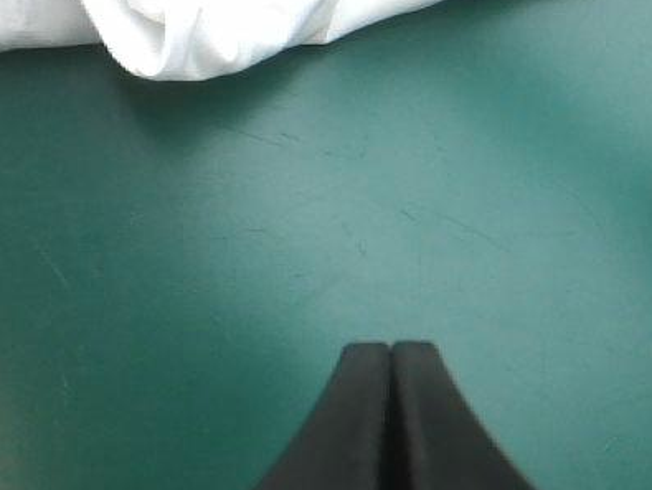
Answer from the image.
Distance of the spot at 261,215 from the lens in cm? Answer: Along the camera's viewing axis, the spot at 261,215 is 34.2 centimeters out.
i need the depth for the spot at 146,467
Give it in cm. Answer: The estimated depth of the spot at 146,467 from the camera is 33.1 centimeters.
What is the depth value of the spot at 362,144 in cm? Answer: The spot at 362,144 has a depth from the camera of 34.7 centimeters.
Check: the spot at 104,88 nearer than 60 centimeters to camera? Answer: Yes
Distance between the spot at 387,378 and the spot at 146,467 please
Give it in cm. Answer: distance from the spot at 387,378 to the spot at 146,467 is roughly 25.0 centimeters
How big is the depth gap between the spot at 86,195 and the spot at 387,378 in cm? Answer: The distance from the camera to the spot at 86,195 exceeds that to the spot at 387,378 by 23.5 centimeters.
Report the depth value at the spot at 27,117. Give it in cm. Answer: The spot at 27,117 is at a depth of 34.0 centimeters.
